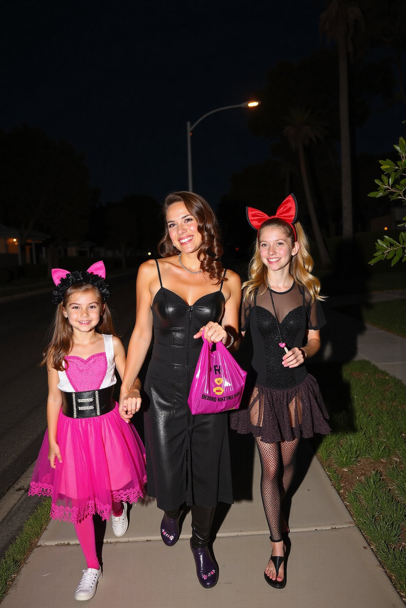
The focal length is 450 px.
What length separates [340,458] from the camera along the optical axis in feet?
12.4

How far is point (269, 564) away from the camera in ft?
8.34

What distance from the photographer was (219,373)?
231 cm

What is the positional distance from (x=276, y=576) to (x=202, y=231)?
1.99 m

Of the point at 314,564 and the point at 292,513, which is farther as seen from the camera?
the point at 292,513

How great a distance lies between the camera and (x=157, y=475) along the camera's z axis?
8.54ft

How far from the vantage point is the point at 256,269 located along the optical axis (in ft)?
9.41

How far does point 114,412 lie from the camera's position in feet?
9.23

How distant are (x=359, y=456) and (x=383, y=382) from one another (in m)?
2.06

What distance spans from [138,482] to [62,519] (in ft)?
1.56

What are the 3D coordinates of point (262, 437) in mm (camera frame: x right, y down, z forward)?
(344, 779, 2607)

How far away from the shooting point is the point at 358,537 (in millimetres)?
2812

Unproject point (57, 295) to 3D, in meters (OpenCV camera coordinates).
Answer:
(-0.91, -0.05, 2.79)

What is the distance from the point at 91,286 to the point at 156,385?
29.3 inches

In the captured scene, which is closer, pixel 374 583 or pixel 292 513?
pixel 374 583

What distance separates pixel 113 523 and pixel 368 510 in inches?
67.6

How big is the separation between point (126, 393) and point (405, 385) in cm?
419

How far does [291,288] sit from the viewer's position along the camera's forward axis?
276cm

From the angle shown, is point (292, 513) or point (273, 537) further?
point (292, 513)

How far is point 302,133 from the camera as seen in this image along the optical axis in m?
27.7

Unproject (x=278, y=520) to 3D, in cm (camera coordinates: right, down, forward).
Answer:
(44, 125, 258)
